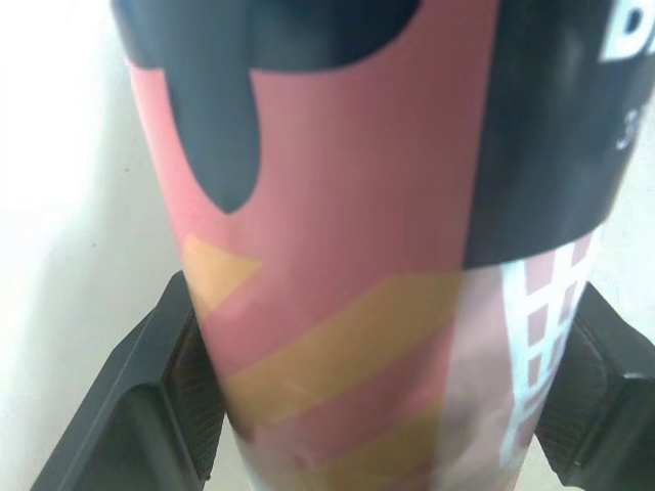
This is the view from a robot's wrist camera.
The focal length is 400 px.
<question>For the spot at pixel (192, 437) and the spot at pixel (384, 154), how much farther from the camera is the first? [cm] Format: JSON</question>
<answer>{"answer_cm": 2.1}</answer>
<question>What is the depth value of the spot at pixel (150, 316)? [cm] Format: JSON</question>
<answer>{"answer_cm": 6.6}</answer>
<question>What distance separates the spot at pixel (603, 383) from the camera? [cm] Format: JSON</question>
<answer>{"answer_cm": 5.8}</answer>
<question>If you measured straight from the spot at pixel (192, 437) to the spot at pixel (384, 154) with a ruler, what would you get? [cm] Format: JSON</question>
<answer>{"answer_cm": 5.2}</answer>
